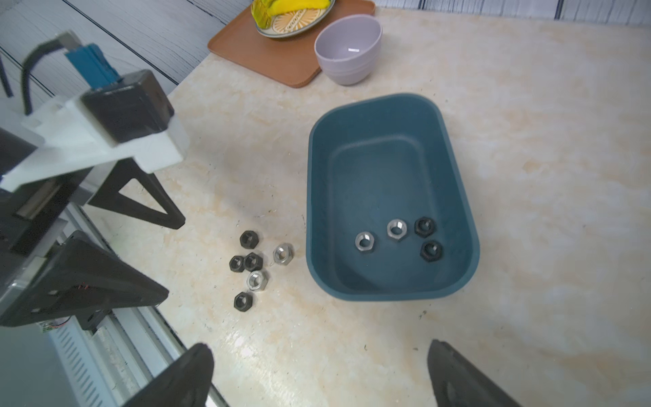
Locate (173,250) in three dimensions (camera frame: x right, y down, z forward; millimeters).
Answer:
(-242, 51, 372)

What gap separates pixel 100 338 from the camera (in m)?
0.327

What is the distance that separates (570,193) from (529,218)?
52 millimetres

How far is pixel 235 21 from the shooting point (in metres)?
0.603

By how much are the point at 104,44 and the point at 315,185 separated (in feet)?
2.145

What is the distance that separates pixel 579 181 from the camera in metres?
0.257

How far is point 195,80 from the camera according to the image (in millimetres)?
565

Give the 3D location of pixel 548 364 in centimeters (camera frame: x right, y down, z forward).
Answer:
(20.5, 12.3, 20.5)

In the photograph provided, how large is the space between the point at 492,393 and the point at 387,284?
203 mm

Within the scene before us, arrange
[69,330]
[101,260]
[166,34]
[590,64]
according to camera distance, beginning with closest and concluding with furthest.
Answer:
[101,260] → [590,64] → [69,330] → [166,34]

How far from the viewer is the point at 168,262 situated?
36.4 cm

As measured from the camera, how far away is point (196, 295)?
32.8 centimetres

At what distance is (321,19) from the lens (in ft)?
1.601

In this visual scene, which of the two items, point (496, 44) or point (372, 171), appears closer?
point (372, 171)

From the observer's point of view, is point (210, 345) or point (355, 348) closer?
point (355, 348)

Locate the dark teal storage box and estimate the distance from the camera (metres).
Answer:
(380, 169), 0.329 metres

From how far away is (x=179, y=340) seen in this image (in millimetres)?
315

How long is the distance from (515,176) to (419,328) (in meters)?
0.207

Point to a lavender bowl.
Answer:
(347, 49)
